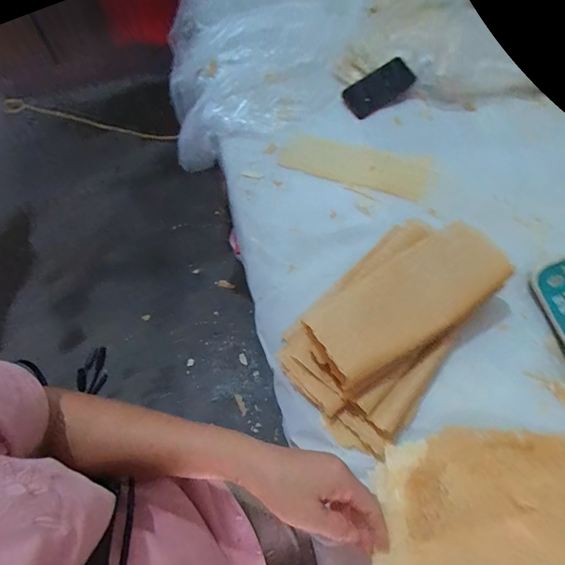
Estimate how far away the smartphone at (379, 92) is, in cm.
79.1
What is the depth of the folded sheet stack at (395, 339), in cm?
50.3
